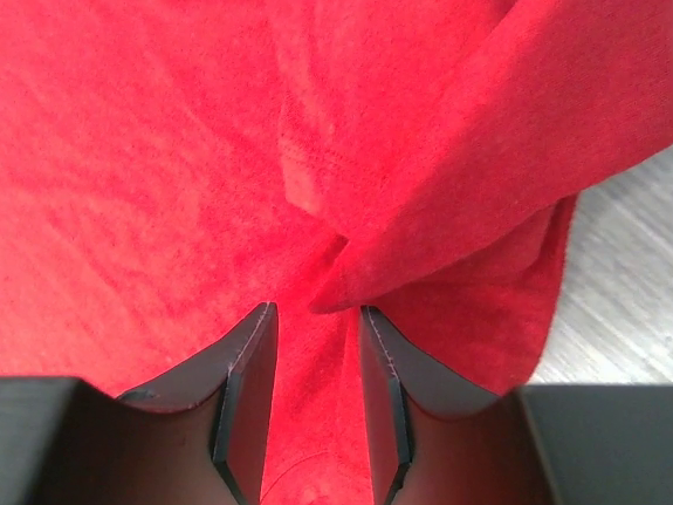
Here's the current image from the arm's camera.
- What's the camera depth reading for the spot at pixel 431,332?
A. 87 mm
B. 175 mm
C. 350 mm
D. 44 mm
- B
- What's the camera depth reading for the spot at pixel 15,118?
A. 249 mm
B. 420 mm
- A
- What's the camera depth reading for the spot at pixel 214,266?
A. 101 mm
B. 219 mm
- B
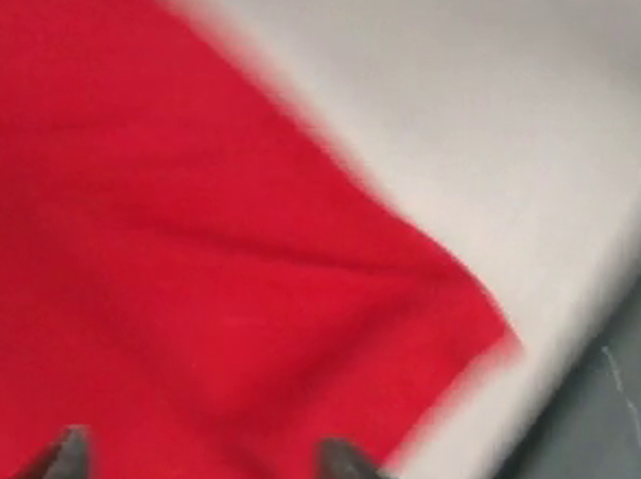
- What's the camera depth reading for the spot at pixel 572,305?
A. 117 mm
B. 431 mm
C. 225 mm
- B
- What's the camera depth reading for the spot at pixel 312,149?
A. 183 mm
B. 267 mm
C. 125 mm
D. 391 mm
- D
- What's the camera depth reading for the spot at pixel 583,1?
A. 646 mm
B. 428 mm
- B
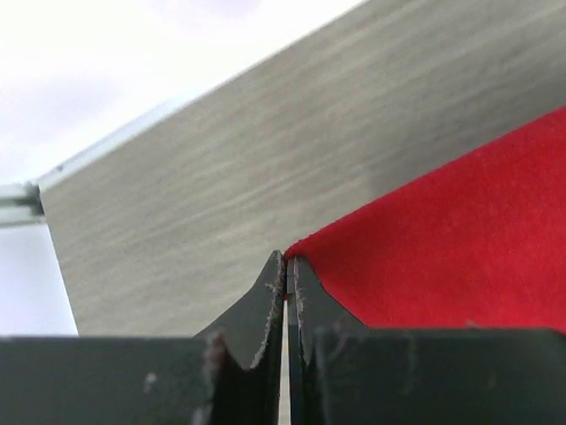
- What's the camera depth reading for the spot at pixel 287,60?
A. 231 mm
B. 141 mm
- A
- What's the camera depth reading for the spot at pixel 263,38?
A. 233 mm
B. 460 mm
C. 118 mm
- A
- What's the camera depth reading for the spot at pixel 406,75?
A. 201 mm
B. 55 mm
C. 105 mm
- A
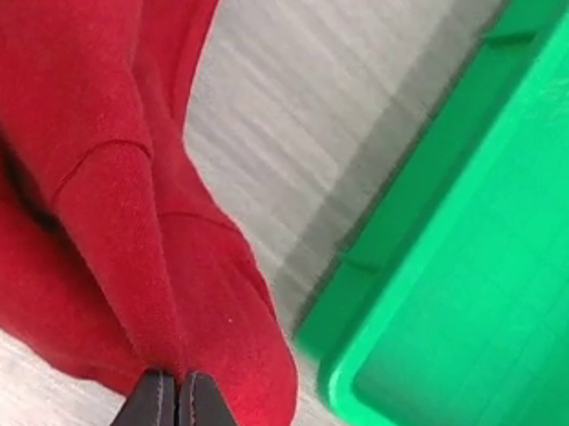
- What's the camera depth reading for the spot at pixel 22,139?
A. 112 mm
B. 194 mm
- B
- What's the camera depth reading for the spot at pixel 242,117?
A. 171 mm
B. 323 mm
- B
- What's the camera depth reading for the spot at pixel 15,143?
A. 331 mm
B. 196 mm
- B
